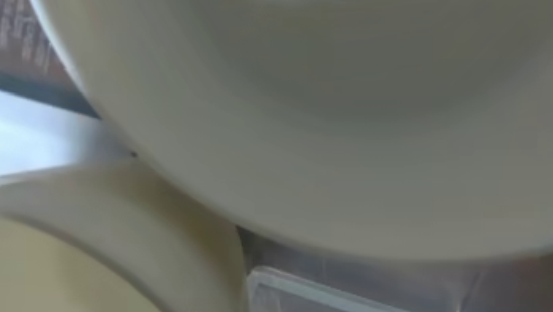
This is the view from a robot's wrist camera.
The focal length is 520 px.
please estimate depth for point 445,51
about 12.2cm

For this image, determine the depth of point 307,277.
about 15.0cm

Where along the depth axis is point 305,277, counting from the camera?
about 15.0cm

